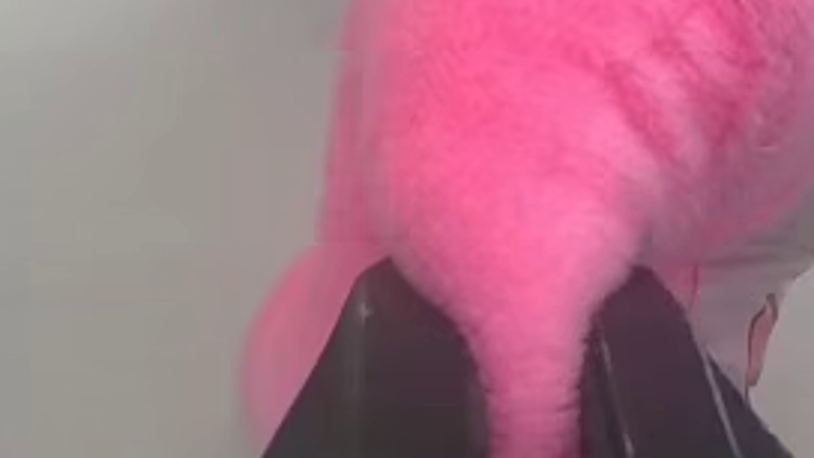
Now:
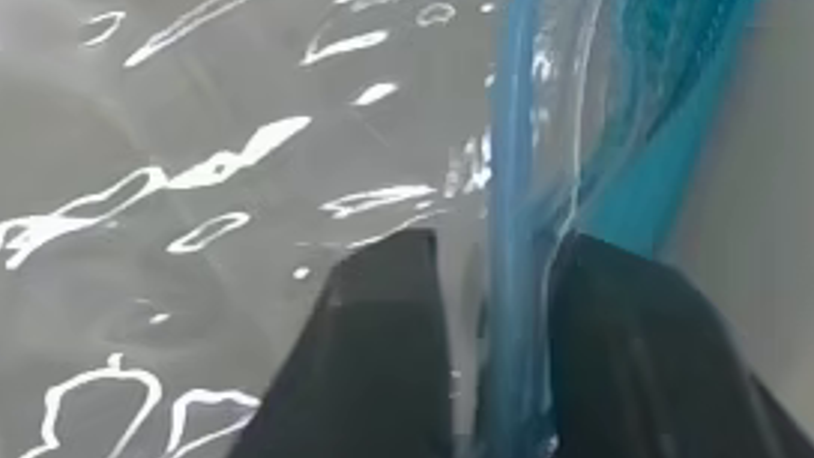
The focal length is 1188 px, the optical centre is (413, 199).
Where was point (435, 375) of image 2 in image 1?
on the gripper
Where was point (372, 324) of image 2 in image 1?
on the gripper
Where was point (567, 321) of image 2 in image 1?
on the gripper
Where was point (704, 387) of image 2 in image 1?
on the gripper
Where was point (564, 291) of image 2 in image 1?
on the gripper
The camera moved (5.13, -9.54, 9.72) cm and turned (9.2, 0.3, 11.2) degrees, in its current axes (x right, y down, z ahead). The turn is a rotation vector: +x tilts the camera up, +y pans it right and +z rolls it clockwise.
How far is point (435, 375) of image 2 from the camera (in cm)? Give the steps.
In image 1: it moves with the camera, so can't triangulate
Depth by eye: about 7.1 cm
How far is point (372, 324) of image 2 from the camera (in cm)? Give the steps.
In image 1: it moves with the camera, so can't triangulate
Depth by eye: about 7.6 cm
